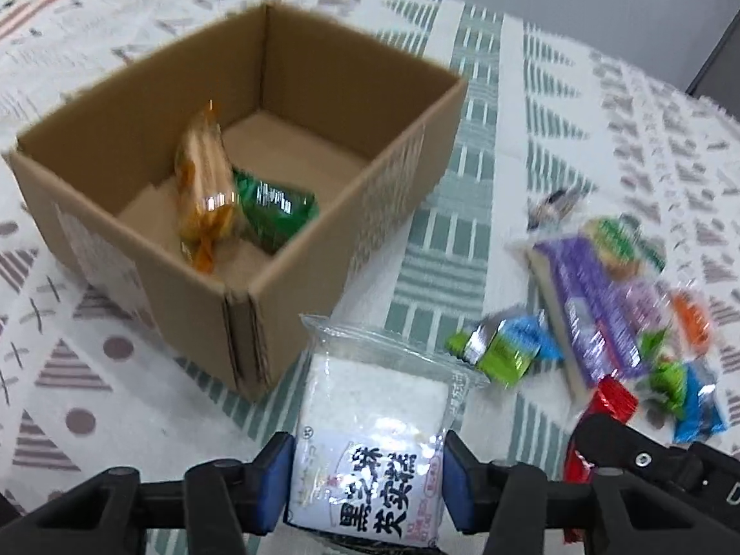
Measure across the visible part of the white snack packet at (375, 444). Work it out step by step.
True size ≈ 5.9 cm
Opposite edges: (358, 536), (396, 339)
Size in pixels = √((396 - 358)² + (536 - 339)²) = 201 px
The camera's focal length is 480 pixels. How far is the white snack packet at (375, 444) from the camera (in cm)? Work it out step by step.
Depth = focal length · true size / size in pixels = 480 · 5.9 / 201 = 14.1 cm
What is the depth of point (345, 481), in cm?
12.8
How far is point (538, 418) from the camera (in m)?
0.257
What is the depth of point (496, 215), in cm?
33.0
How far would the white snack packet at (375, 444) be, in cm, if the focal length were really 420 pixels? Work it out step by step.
Depth = focal length · true size / size in pixels = 420 · 5.9 / 201 = 12.3 cm
